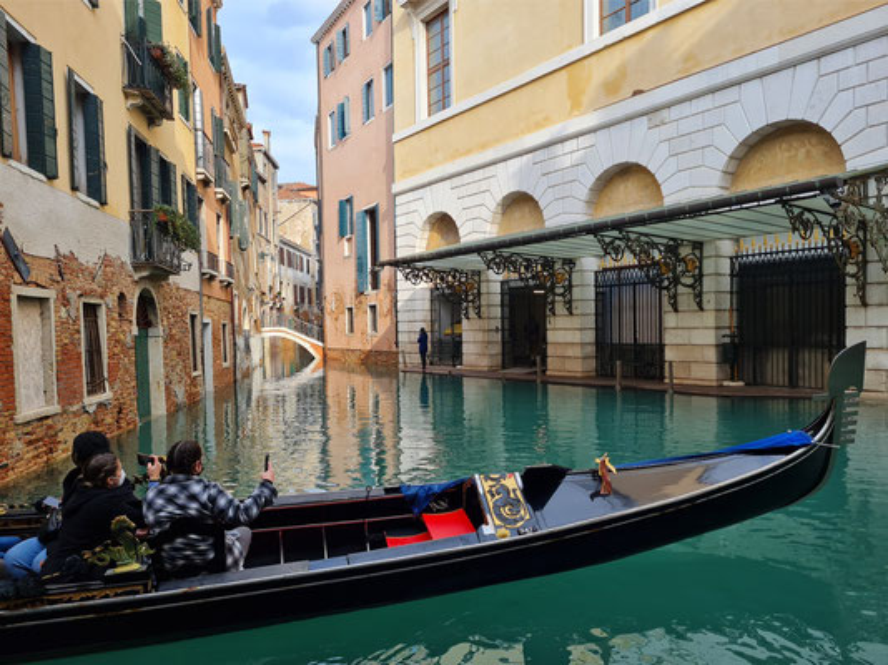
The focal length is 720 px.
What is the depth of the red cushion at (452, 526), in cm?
506.2
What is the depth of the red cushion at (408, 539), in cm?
504.3
